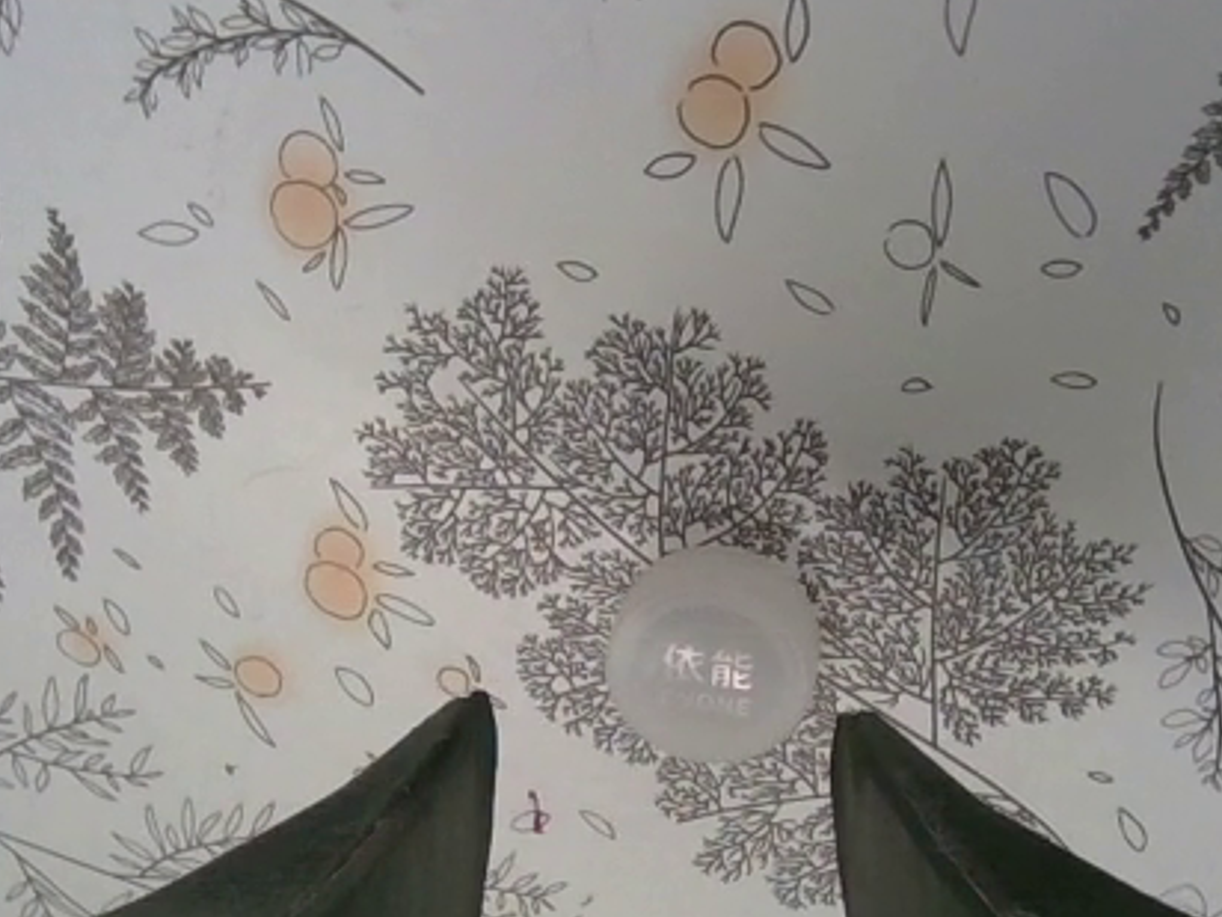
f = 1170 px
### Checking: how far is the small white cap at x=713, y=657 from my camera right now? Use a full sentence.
The distance from the camera to the small white cap at x=713, y=657 is 17.1 cm.

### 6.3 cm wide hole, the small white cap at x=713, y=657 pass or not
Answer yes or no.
yes

